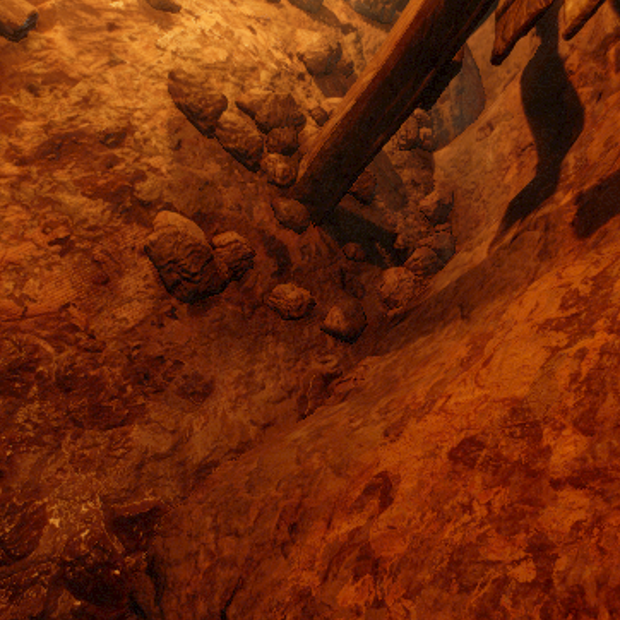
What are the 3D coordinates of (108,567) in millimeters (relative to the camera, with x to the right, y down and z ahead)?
(-617, 799, 1695)

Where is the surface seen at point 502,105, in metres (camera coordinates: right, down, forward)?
(1.21, -1.27, 3.41)

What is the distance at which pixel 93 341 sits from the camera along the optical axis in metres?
2.24

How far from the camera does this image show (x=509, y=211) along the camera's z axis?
8.20 ft

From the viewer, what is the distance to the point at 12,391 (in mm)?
1957

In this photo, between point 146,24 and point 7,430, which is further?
point 146,24

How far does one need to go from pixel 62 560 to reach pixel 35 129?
5.96ft

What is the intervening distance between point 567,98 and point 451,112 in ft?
4.64

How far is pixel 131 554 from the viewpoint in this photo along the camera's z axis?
1.75m

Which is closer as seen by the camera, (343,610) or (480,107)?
(343,610)

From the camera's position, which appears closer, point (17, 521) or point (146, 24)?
point (17, 521)

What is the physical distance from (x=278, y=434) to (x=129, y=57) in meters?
2.05

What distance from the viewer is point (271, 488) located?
1606 mm

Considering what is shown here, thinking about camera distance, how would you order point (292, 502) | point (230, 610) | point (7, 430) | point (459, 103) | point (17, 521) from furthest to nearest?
point (459, 103) > point (7, 430) > point (17, 521) > point (292, 502) > point (230, 610)

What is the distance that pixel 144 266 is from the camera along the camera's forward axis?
244cm

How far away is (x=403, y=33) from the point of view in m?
2.16

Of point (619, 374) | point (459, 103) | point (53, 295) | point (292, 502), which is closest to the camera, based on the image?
point (619, 374)

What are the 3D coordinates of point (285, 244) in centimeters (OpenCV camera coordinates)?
(-12, -33, 278)

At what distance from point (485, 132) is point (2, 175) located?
2719mm

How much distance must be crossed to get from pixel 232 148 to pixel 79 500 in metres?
1.74

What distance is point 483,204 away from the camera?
10.9 ft

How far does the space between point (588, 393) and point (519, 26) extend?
128 centimetres

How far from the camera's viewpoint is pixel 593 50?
8.68 ft
